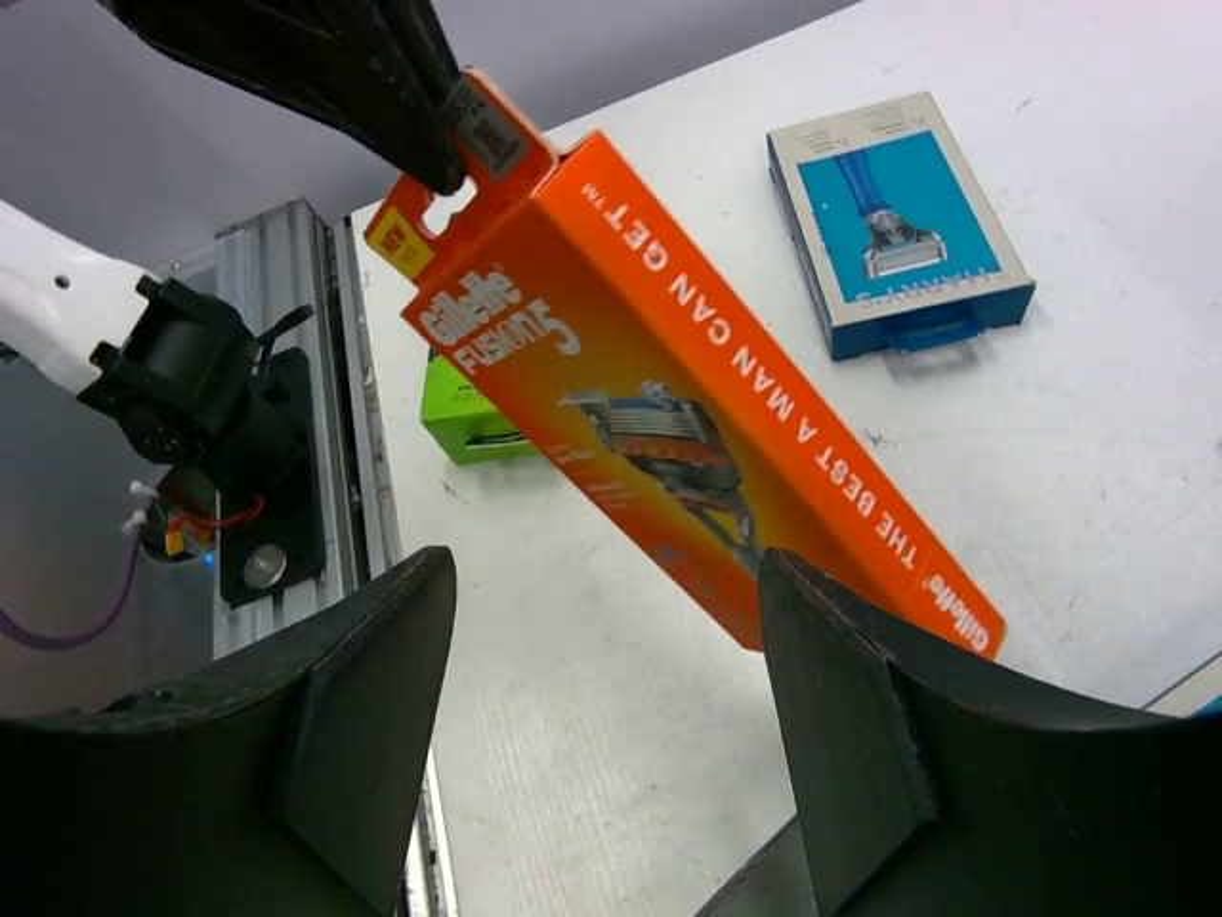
A tight bounding box around the blue pack seen at 905,253 must grow to also include the orange pack seen at 566,295. Which side edge has to be pushed outward, the right or left one?
a: left
b: right
=> a
If I crop a thin strip at a time from the left side, which of the orange pack seen at 566,295 or the blue pack seen at 905,253 stays in the picture longer?
a: the orange pack
b: the blue pack
=> b
